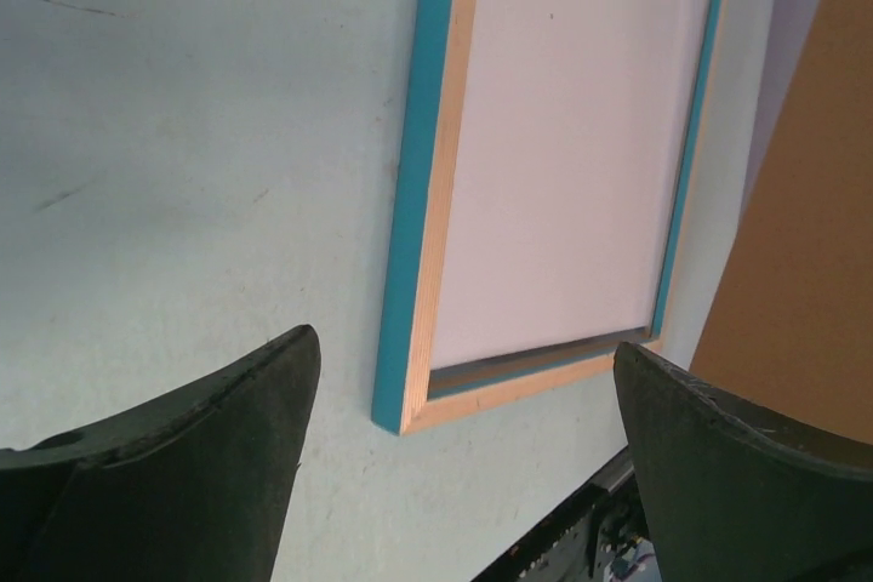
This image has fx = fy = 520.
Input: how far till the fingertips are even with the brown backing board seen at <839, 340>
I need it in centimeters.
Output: 12.9
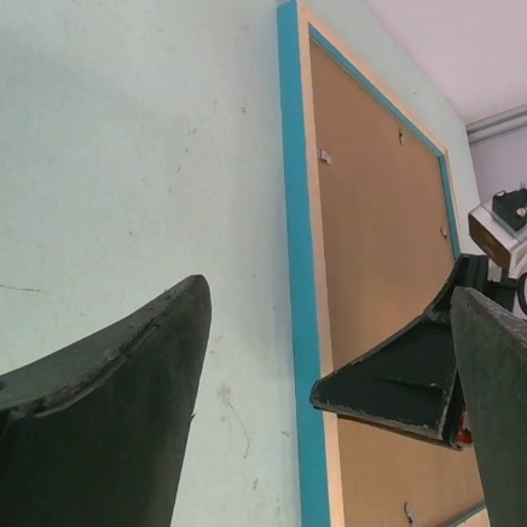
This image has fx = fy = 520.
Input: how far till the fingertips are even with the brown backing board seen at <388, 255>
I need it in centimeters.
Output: 21.4
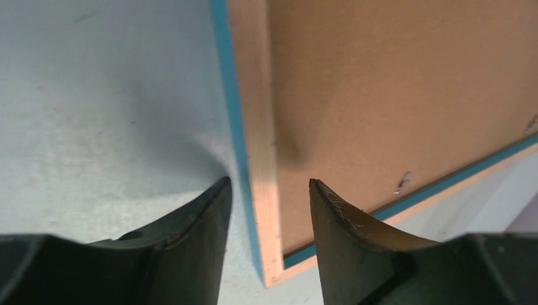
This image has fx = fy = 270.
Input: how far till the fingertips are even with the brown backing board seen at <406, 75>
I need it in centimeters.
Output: 5.8
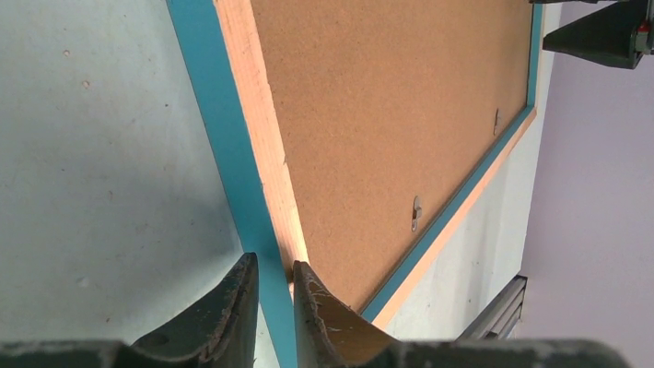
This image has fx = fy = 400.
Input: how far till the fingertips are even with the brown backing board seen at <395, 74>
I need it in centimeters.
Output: 11.5
